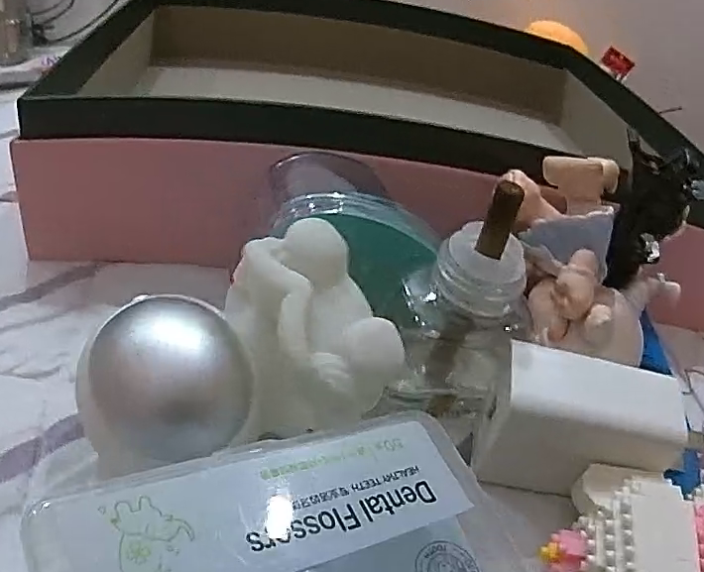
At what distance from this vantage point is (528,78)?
0.402 metres

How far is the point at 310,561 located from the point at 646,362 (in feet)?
0.495

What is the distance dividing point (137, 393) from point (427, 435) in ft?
0.196

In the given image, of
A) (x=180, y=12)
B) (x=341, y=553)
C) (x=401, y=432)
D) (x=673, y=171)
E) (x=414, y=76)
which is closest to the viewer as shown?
(x=341, y=553)

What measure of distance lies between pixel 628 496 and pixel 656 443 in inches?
0.70

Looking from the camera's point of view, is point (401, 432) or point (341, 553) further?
point (401, 432)

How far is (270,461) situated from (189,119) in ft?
0.373

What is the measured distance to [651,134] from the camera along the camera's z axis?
0.298 metres

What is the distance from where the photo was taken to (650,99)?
137.7cm

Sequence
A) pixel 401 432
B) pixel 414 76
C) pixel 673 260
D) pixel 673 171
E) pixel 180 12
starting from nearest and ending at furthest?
pixel 401 432 → pixel 673 171 → pixel 673 260 → pixel 180 12 → pixel 414 76

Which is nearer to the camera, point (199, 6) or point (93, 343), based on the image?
point (93, 343)

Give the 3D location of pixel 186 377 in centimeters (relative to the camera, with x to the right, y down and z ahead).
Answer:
(-3.2, 1.7, 11.6)

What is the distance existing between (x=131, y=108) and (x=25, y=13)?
1301 mm

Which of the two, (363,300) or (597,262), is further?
(597,262)

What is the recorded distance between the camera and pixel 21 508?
0.119 m

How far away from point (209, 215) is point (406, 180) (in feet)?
0.207

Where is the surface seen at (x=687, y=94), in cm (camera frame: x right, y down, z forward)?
(85.7, -53.3, 135.7)

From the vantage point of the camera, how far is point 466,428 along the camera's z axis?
16.6 centimetres

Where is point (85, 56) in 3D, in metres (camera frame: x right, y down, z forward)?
(-0.106, -0.102, 0.227)

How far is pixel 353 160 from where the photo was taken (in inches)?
7.31

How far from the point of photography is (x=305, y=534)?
0.317ft

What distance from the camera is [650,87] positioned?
135.7 centimetres

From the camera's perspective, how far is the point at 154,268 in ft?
0.653
